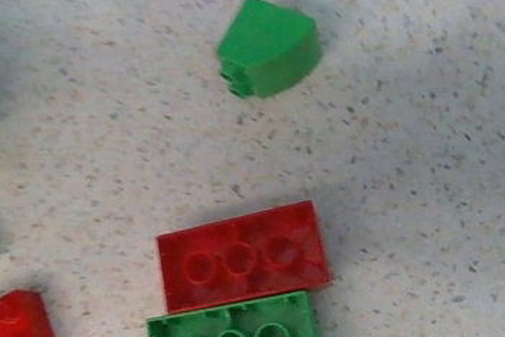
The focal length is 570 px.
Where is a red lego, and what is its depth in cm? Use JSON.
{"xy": [262, 254], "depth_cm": 21.7}
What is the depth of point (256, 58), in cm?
22.2
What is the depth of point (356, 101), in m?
0.239
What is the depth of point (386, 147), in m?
0.232
